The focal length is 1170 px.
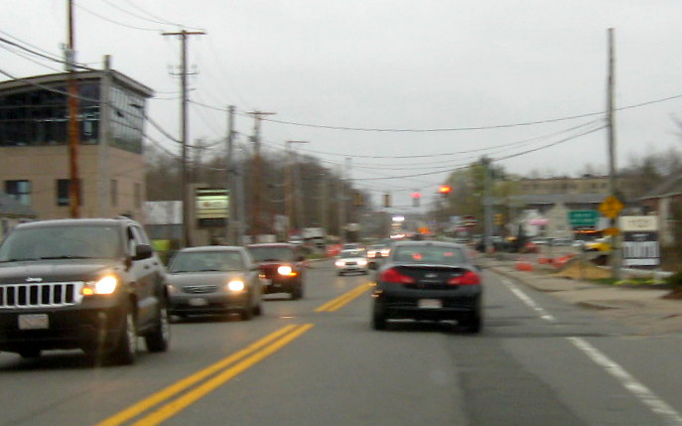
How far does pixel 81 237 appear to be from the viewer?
572 inches

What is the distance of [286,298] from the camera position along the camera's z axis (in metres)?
34.8

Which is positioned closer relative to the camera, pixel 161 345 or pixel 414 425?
pixel 414 425

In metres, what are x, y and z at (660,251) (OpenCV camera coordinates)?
(15.38, 1.86, 56.04)

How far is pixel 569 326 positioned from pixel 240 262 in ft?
22.5

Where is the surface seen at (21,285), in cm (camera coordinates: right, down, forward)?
(-357, 81, 1314)

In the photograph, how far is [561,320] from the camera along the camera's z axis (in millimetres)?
23670

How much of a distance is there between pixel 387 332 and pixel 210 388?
8.04 m

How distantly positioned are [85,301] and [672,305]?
18420 millimetres

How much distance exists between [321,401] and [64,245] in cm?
487

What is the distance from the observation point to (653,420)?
9996 mm

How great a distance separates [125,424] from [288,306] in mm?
20080

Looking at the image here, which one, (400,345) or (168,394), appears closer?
(168,394)

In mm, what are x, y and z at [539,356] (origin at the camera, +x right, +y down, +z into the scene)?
(2625, 1900, 15484)

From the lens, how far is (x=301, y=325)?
2112 cm

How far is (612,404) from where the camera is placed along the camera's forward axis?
10992 mm

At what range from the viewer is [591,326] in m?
21.9

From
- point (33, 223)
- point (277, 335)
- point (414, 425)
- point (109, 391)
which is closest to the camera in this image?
point (414, 425)

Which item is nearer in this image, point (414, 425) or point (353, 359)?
point (414, 425)

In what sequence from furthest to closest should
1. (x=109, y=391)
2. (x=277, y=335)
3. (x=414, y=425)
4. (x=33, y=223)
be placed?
(x=277, y=335), (x=33, y=223), (x=109, y=391), (x=414, y=425)

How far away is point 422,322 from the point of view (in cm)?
2216

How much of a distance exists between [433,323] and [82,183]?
50382 millimetres

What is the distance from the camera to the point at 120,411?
33.5 feet
